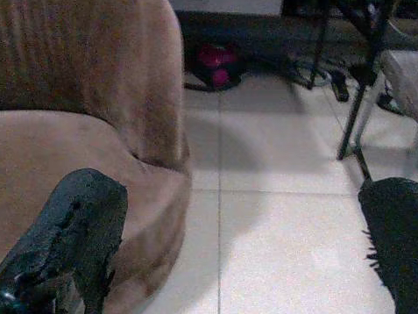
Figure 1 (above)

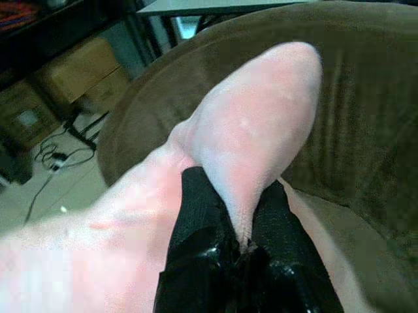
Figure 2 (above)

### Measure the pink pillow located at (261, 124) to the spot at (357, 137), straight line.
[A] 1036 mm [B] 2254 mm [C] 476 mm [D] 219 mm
[C] 476 mm

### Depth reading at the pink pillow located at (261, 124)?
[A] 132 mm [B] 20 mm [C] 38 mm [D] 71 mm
[D] 71 mm

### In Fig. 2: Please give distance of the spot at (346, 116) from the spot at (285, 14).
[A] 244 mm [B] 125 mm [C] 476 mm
[A] 244 mm

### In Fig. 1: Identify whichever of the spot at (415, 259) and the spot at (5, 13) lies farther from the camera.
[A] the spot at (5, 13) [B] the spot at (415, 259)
[A] the spot at (5, 13)

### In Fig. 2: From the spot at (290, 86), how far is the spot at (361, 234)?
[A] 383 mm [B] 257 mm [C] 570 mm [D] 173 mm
[C] 570 mm

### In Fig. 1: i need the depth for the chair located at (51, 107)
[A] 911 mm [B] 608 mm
[A] 911 mm

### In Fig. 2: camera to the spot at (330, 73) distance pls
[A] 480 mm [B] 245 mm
[A] 480 mm

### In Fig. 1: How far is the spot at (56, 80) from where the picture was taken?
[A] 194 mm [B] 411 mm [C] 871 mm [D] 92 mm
[C] 871 mm

